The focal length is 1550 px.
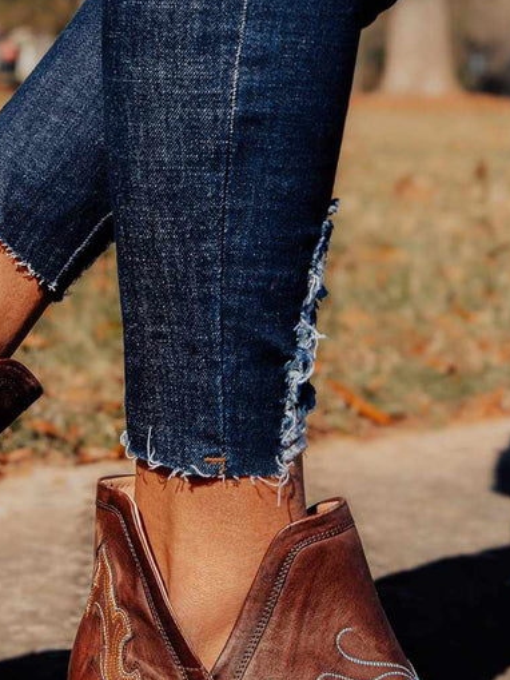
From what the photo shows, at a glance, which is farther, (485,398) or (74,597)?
(485,398)

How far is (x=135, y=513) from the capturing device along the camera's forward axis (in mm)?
1216

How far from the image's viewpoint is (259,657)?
1193 millimetres

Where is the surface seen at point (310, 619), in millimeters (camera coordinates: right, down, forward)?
(41, 208, 1195)

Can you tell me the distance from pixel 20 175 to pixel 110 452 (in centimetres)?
125

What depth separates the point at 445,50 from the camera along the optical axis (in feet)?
78.7

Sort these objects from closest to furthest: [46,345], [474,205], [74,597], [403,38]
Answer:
[74,597]
[46,345]
[474,205]
[403,38]

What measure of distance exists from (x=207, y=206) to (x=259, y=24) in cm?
14

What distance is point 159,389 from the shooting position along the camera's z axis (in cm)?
120

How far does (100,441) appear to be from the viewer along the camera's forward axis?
257 cm

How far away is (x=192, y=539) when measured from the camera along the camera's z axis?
3.95 feet

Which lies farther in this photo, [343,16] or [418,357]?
[418,357]

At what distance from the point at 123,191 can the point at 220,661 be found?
1.19 feet

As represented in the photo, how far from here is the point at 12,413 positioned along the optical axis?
1330 mm

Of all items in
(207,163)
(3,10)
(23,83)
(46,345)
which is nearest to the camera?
(207,163)

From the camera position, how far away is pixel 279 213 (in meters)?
1.17

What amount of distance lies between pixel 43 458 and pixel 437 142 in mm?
7927

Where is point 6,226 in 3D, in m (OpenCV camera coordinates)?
(-0.22, -0.10, 1.33)

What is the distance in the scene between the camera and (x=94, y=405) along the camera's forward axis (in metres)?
2.71

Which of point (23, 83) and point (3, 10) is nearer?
point (23, 83)

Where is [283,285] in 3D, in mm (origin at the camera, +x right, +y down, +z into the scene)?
(22, -42, 1184)

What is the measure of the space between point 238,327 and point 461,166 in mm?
6802

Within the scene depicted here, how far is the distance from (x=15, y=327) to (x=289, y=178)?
314mm
